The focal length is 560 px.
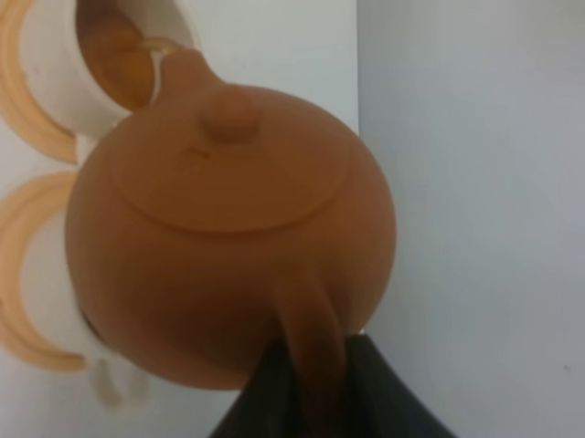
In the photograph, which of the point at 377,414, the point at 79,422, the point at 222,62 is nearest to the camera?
the point at 377,414

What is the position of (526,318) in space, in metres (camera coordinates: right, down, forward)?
(0.138, 0.059, 0.334)

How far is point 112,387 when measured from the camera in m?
0.222

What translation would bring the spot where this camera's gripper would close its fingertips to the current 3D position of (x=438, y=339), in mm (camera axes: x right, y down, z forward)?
(90, 47, 241)

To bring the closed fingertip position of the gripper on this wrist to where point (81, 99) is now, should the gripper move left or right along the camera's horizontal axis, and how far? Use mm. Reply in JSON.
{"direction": "left", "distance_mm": 71}

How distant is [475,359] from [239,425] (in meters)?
0.295

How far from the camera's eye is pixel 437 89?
1.202 ft

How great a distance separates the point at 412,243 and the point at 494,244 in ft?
0.172

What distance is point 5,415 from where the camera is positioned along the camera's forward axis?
192 mm

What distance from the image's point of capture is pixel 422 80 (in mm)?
372

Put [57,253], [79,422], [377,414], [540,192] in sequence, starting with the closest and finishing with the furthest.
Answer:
[377,414] → [57,253] → [79,422] → [540,192]

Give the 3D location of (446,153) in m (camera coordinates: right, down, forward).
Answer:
(0.097, -0.043, 0.360)

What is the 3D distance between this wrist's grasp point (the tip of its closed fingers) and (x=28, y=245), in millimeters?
117

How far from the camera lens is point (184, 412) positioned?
252 mm

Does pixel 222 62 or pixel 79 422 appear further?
pixel 222 62

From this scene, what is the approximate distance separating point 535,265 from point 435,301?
0.065 metres

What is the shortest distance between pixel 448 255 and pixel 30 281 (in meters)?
0.254

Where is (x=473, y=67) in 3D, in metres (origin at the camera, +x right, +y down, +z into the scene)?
(0.112, -0.097, 0.355)

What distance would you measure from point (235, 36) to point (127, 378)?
17.4 centimetres

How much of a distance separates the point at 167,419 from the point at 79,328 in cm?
8.6

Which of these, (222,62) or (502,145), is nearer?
(222,62)

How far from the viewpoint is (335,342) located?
4.00 inches

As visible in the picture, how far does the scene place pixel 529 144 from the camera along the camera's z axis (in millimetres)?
335

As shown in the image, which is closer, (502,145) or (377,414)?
(377,414)

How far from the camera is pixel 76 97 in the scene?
0.595 feet

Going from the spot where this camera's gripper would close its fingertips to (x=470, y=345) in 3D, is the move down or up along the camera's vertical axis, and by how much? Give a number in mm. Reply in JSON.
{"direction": "down", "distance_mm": 48}

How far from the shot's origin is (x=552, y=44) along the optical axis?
0.334 metres
